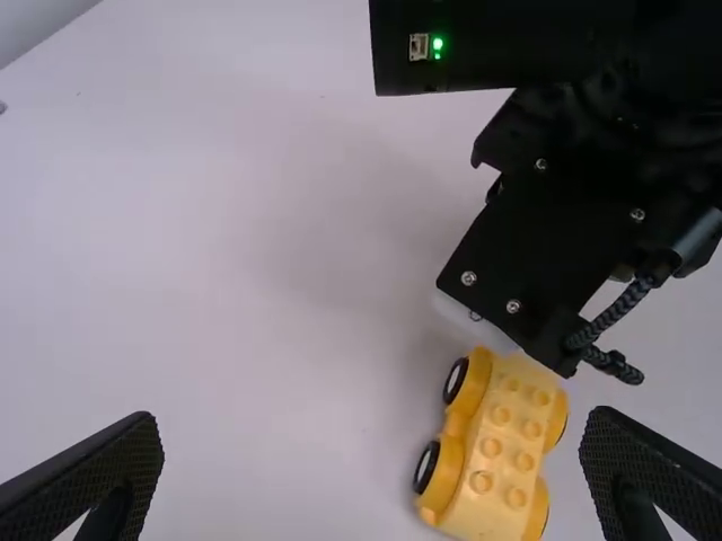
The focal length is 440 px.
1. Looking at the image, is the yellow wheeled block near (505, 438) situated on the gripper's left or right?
right
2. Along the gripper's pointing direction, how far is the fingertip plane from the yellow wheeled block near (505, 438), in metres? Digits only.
0.082
